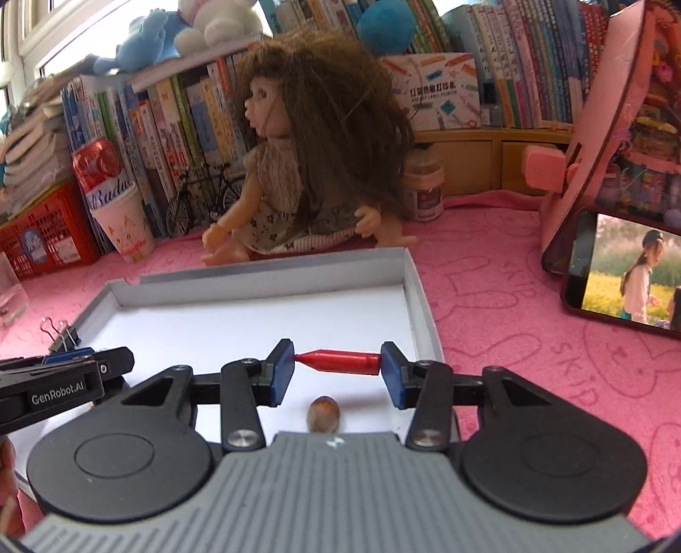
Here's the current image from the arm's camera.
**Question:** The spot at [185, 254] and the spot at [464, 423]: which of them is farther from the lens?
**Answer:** spot at [185, 254]

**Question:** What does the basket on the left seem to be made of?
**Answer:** Red plastic

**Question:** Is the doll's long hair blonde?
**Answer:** No, the doll's long hair is brown.

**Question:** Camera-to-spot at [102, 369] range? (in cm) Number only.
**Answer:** 14.4

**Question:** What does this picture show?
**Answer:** A gripper holds a small red pointed stick over a white tray on a pink-covered table, with a doll, a phone and rows of books behind it.

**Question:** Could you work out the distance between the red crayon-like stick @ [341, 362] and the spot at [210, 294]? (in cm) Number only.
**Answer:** 17.9

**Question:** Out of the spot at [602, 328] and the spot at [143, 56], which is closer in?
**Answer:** spot at [602, 328]

